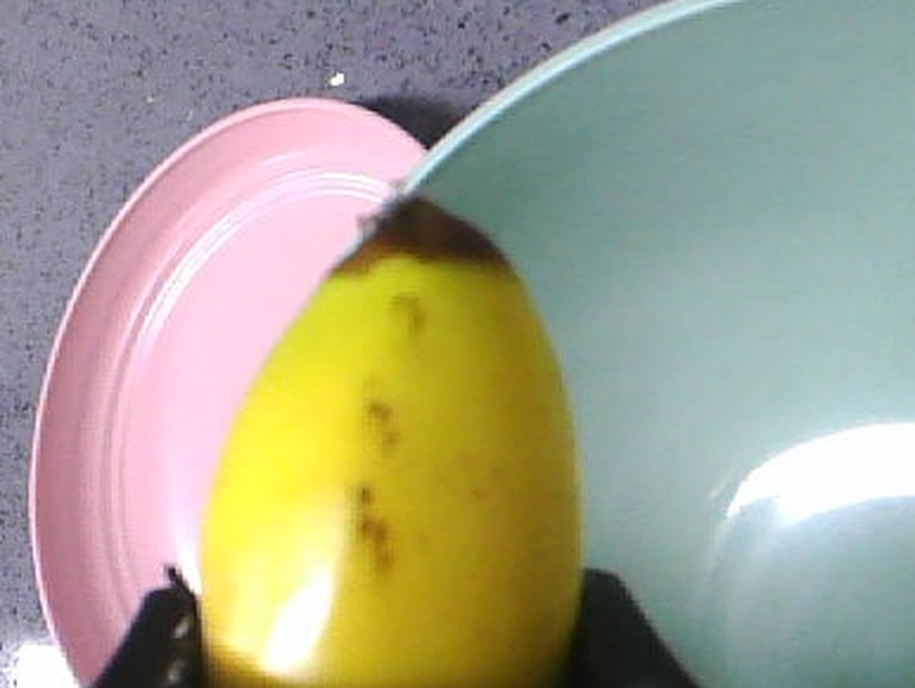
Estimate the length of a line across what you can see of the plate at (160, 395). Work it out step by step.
Actual size ≈ 18.7 cm
Edge pixels: (41, 600), (315, 101)
Size in pixels = √((315 − 41)² + (600 − 101)²) = 569 px
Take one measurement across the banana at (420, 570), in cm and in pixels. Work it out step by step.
Actual size ≈ 3.2 cm
Edge pixels: (200, 570), (581, 570)
Size in pixels = 581 − 200 = 381 px
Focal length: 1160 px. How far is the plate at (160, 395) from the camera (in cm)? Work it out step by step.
Distance from the camera = focal length × actual size ÷ size in pixels = 1160 × 18.7 ÷ 569 = 38.1 cm
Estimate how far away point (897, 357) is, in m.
0.22
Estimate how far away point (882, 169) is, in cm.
19.0
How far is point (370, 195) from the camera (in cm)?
34.2
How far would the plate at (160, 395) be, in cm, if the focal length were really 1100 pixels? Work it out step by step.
Distance from the camera = focal length × actual size ÷ size in pixels = 1100 × 18.7 ÷ 569 = 36.2 cm
